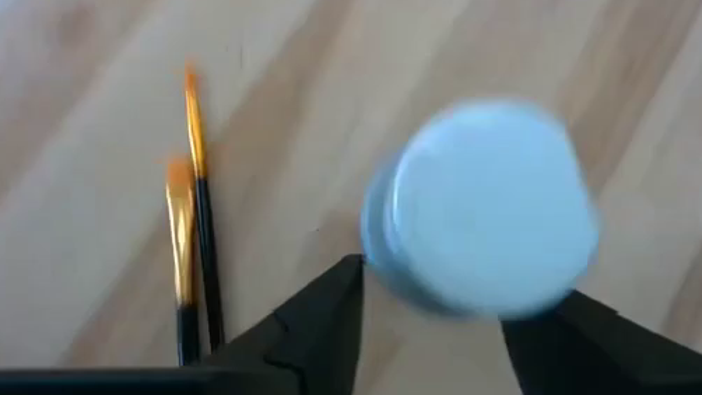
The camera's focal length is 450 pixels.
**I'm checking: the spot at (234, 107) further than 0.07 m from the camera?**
yes

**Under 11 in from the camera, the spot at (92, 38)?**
yes

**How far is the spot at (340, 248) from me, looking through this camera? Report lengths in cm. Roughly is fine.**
15 cm

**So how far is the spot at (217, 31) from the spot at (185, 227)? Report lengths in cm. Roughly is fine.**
7 cm

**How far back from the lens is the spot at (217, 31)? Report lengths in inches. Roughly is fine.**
6 in

